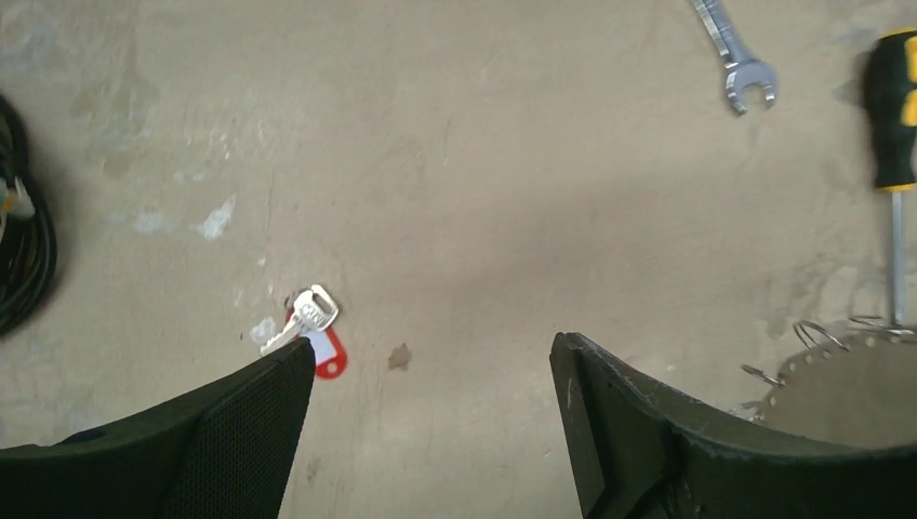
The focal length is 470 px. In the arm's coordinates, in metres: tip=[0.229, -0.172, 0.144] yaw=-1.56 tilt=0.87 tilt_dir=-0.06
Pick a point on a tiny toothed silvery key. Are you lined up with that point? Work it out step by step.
Tiny toothed silvery key: at (314, 316)
Going straight down, the gripper lands at: (429, 309)
Offset right in the image: about -0.067 m
Offset up in the image: about -0.004 m
Image right, in the arm's axes = (cos(yaw), sin(yaw)) = (cos(-1.56), sin(-1.56)) = (0.011, -1.000)
Image up, in the arm's axes = (-sin(yaw), cos(yaw)) = (1.000, 0.011)
Move = offset right * image right + offset up * image up = -0.067 * (0.011, -1.000) + (-0.004) * (1.000, 0.011) = (-0.005, 0.067) m
New position = tip + move = (0.229, -0.172) + (-0.005, 0.067) = (0.224, -0.105) m
Length of the move = sqrt((-0.005)^2 + 0.067^2) = 0.067 m
Lined up (within 0.02 m)? 0.067 >= 0.02, so no
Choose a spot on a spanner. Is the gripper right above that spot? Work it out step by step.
Spanner: at (749, 72)
Going straight down, the gripper lands at: (429, 309)
Offset right in the image: about 0.207 m
Offset up in the image: about 0.155 m
Image right, in the arm's axes = (cos(yaw), sin(yaw)) = (cos(-1.56), sin(-1.56)) = (0.011, -1.000)
Image up, in the arm's axes = (-sin(yaw), cos(yaw)) = (1.000, 0.011)
Move = offset right * image right + offset up * image up = 0.207 * (0.011, -1.000) + 0.155 * (1.000, 0.011) = (0.157, -0.205) m
New position = tip + move = (0.229, -0.172) + (0.157, -0.205) = (0.386, -0.377) m
Length of the move = sqrt(0.157^2 + (-0.205)^2) = 0.258 m
Lined up (within 0.02 m)? 0.258 >= 0.02, so no
